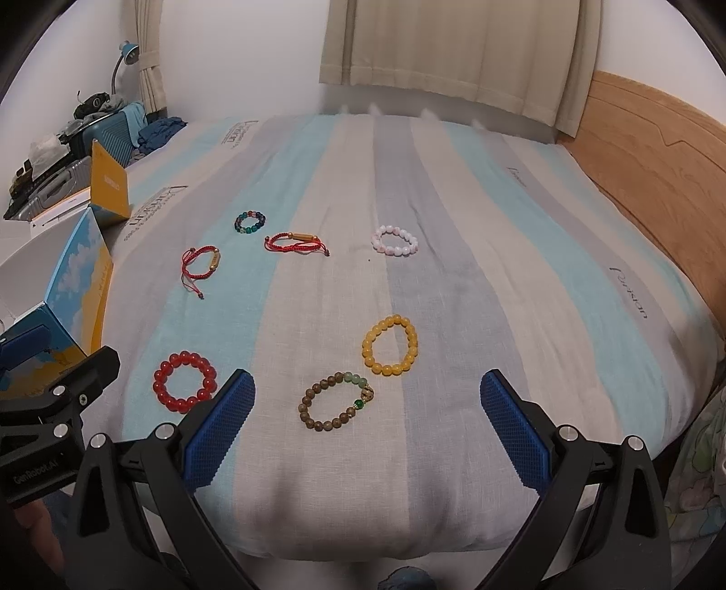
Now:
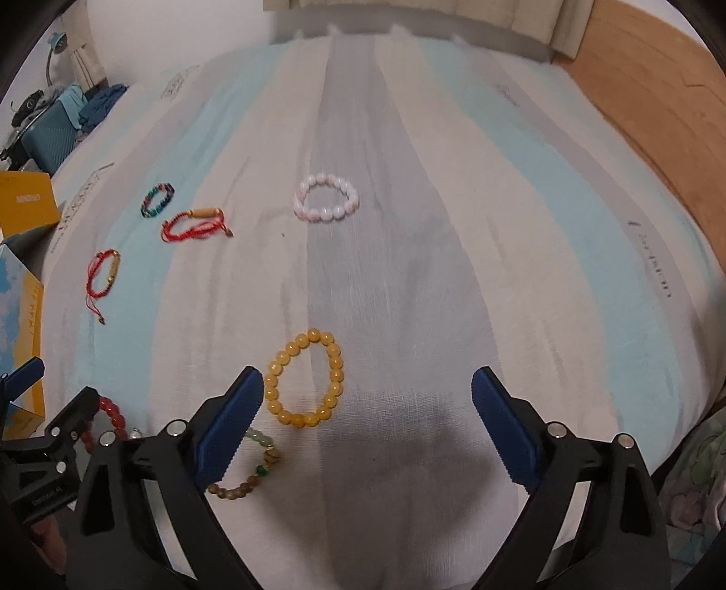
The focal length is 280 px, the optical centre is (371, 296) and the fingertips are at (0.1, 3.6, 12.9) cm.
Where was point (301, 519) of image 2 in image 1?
[388, 442]
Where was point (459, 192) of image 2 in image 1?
[483, 247]
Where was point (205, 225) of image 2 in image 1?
[307, 244]
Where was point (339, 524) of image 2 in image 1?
[416, 447]
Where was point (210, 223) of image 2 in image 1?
[310, 244]
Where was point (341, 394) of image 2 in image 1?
[417, 355]
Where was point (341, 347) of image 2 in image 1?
[415, 328]
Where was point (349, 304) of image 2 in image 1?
[418, 304]
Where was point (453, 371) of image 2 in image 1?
[488, 348]
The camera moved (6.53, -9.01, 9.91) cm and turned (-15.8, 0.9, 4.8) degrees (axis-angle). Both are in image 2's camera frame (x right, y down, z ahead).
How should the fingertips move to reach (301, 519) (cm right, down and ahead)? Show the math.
In image 1: (388, 442)
Lens distortion: too large to triangulate
Estimated depth ≈ 14.1 cm
Right of the camera ≈ -4.8 cm
Down from the camera ≈ 15.2 cm
Offset = (right, down, depth) - fingertips = (-4.8, 15.2, 14.1) - (0.1, 3.6, 12.9) = (-4.9, 11.6, 1.2) cm
Between the fingers? no
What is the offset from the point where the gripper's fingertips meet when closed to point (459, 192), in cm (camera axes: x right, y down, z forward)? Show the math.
In image 1: (483, 247)
Lens distortion: too large to triangulate
Estimated depth ≈ 29.3 cm
Right of the camera ≈ 10.1 cm
Down from the camera ≈ -11.8 cm
Offset = (right, down, depth) - fingertips = (10.1, -11.8, 29.3) - (0.1, 3.6, 12.9) = (10.0, -15.4, 16.4) cm
Between the fingers? no
